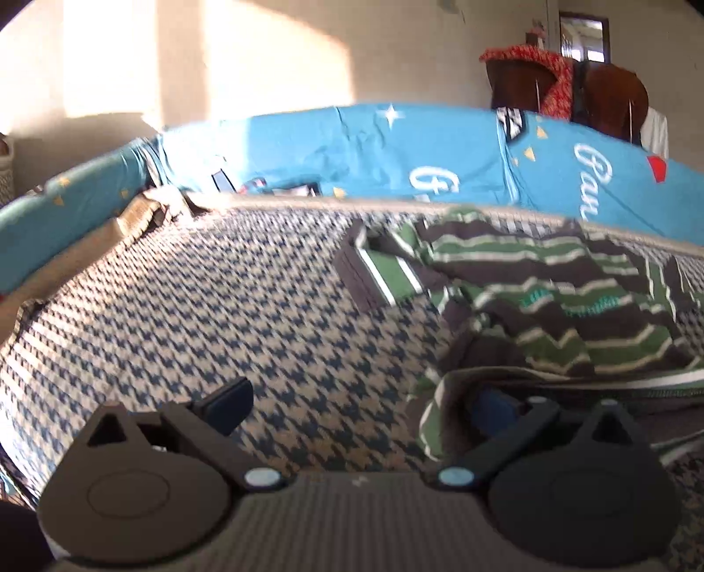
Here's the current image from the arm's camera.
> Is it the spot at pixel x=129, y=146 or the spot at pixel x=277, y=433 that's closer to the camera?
The spot at pixel x=277, y=433 is in front.
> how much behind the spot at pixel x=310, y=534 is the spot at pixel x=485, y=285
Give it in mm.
It's 287 mm farther away.
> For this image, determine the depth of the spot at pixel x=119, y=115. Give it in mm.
It's about 561 mm away.
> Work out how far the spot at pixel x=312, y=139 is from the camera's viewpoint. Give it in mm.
Depth: 510 mm.
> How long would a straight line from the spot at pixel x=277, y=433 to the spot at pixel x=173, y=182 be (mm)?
Around 599 mm.
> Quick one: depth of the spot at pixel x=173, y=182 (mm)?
Roughly 573 mm.
